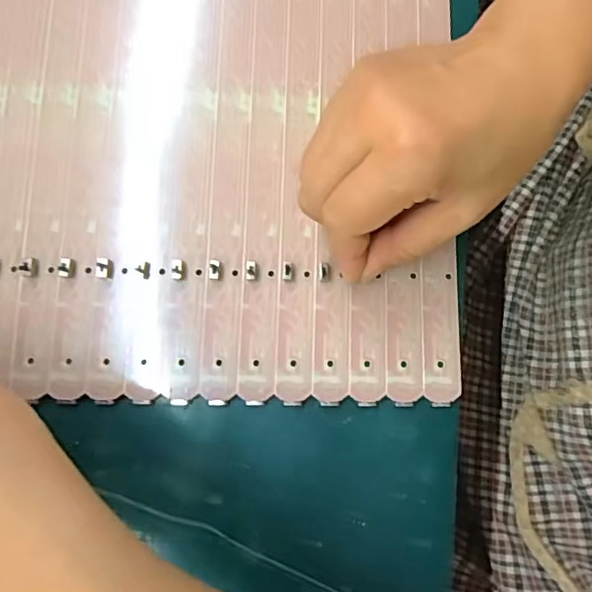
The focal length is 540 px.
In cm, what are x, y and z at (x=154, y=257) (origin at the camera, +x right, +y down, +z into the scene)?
(-6.6, -1.9, 26.9)

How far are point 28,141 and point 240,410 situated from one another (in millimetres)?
168

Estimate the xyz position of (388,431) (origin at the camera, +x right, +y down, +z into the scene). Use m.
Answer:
(0.044, 0.062, 0.250)

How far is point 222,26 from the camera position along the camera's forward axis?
28.2cm

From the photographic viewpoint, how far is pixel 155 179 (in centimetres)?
27.4

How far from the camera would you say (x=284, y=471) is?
0.834ft

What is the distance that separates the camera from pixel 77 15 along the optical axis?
286mm

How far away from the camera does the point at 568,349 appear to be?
0.305 m

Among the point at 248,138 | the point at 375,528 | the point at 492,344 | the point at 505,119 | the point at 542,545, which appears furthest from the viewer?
the point at 492,344

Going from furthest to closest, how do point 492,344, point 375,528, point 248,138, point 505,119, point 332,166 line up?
point 492,344 → point 248,138 → point 375,528 → point 332,166 → point 505,119

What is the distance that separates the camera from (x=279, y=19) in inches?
11.14

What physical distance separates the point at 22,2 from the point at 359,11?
17.3 centimetres

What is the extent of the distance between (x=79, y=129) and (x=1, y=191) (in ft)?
0.155

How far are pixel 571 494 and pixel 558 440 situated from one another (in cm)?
4.0

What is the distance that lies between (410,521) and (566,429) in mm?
127

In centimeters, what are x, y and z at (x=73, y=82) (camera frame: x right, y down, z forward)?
(-11.0, -10.8, 28.3)

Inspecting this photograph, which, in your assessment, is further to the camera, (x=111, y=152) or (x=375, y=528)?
(x=111, y=152)

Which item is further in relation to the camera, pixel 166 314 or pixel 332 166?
pixel 166 314

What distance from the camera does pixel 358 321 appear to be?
0.259 m

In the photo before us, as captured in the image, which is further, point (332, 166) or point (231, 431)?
point (231, 431)

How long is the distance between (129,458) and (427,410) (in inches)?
5.43

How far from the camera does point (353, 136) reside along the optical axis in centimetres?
20.1

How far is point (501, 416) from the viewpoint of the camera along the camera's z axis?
0.355m
